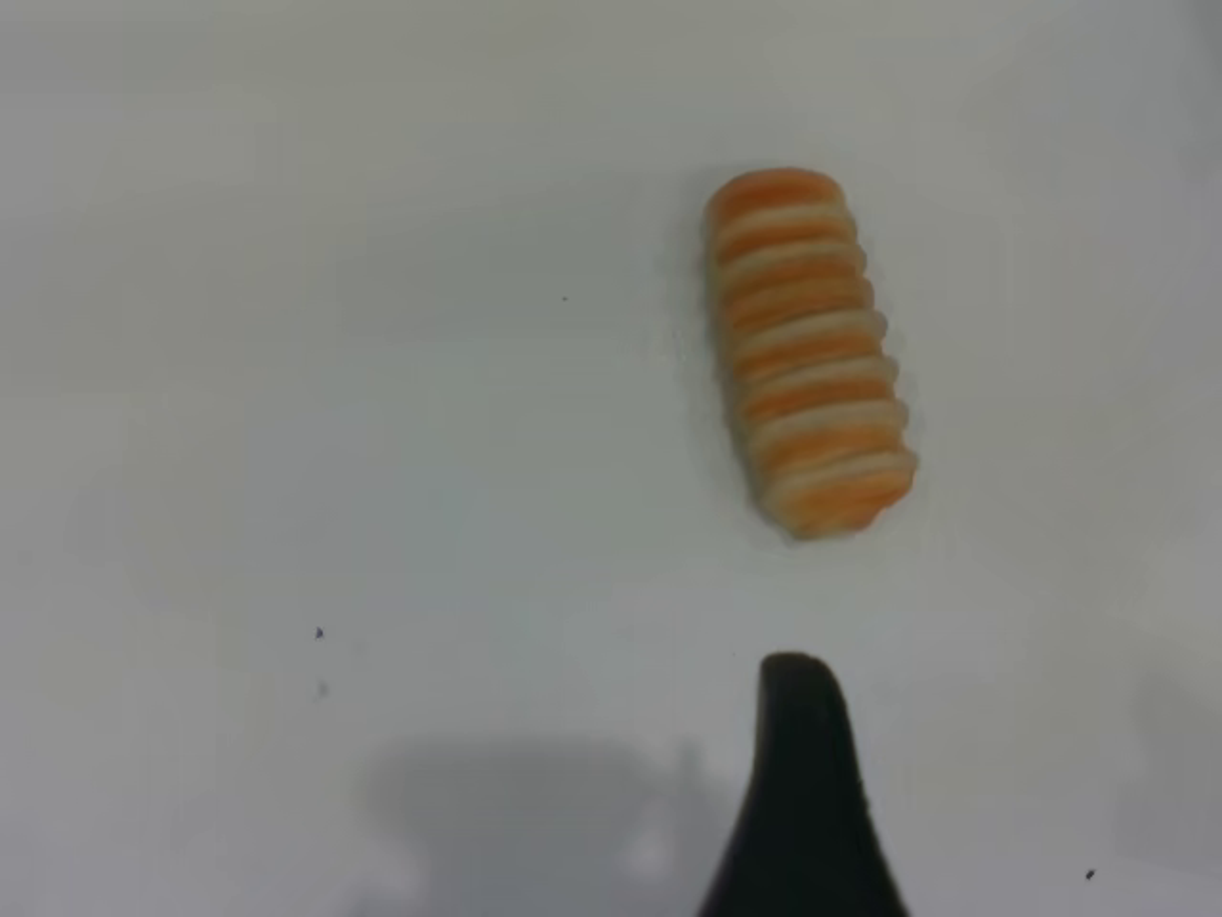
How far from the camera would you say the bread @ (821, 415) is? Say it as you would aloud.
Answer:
Four hundred thirty-one millimetres.
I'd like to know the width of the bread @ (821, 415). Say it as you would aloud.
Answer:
Sixty-one millimetres.
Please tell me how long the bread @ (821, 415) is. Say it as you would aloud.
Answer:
One hundred forty-six millimetres.
